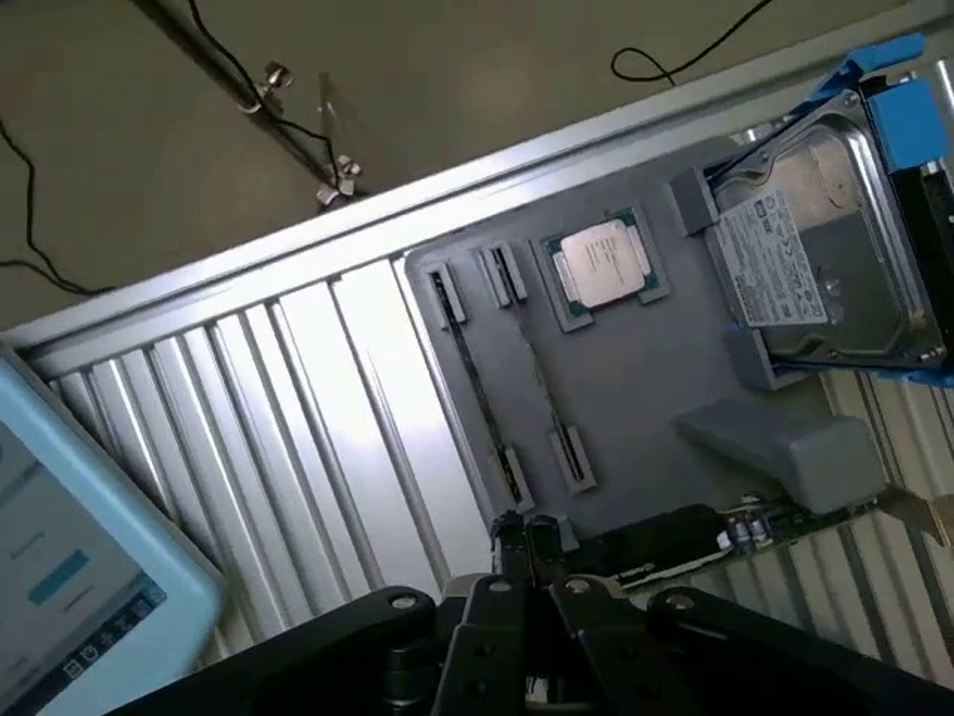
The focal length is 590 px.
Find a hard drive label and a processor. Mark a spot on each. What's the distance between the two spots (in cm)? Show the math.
Hard drive label: at (775, 261), depth ≈ 26.8 cm
Processor: at (604, 267), depth ≈ 32.8 cm
Difference across the image ≈ 6.6 cm
Depth difference = 32.8 - 26.8 = 6.0 cm
Distance = √(difference across the image² + depth difference²) = √(6.6² + 6.0²) = 8.9 cm
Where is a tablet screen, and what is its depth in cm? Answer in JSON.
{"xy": [60, 582], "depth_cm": 31.6}
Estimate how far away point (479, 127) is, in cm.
118.3
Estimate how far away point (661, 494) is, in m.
0.34
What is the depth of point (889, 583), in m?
0.35
